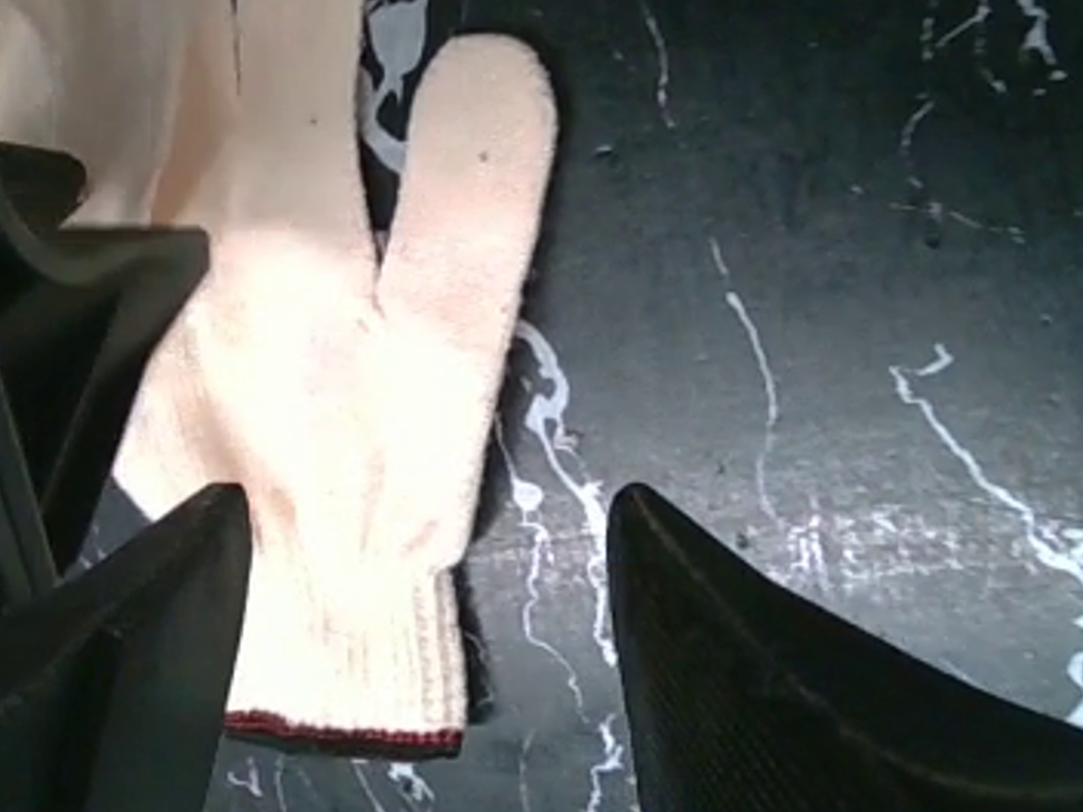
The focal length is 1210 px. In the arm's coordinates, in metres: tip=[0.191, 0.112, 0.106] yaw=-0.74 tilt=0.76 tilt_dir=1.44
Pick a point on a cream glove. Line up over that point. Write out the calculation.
Cream glove: at (327, 373)
Where the gripper would land: (674, 341)
Error right in the image ≈ -0.074 m
Error up in the image ≈ -0.014 m
Image right, in the arm's axes = (cos(yaw), sin(yaw)) = (cos(-0.74), sin(-0.74)) = (0.738, -0.674)
Image up, in the arm's axes = (-sin(yaw), cos(yaw)) = (0.674, 0.738)
Move = error right × image right + error up × image up = -0.074 × (0.738, -0.674) + (-0.014) × (0.674, 0.738) = (-0.064, 0.040) m
New position = tip + move = (0.191, 0.112) + (-0.064, 0.040) = (0.127, 0.152) m
Distance to move = √((-0.064)² + 0.040²) = 0.075 m
Lined up to begin with (within 0.02 m)? 0.075 ≥ 0.02, so no
